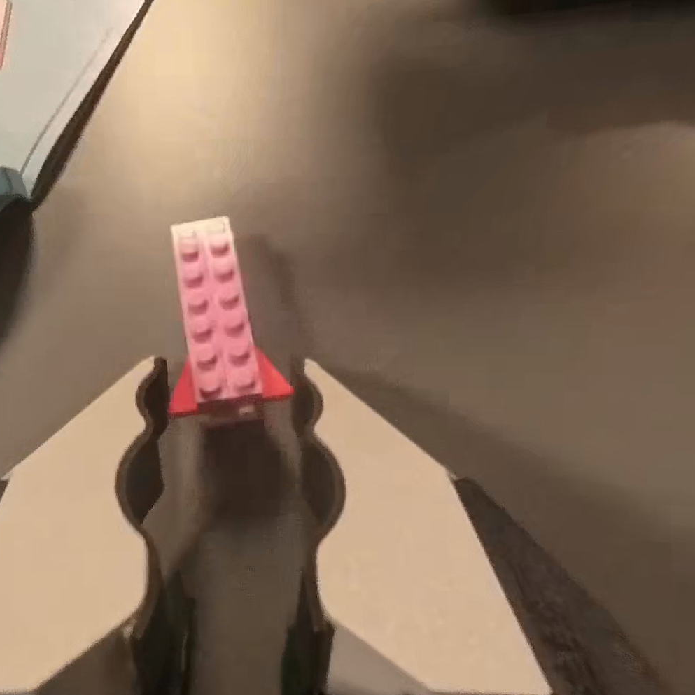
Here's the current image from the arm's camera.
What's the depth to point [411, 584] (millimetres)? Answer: The estimated depth of point [411, 584] from the camera is 76 mm.
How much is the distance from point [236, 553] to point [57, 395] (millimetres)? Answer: Point [57, 395] lies at a distance from point [236, 553] of about 66 mm.
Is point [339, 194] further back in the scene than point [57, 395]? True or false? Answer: True
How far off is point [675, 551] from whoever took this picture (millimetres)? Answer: The depth of point [675, 551] is 150 mm.
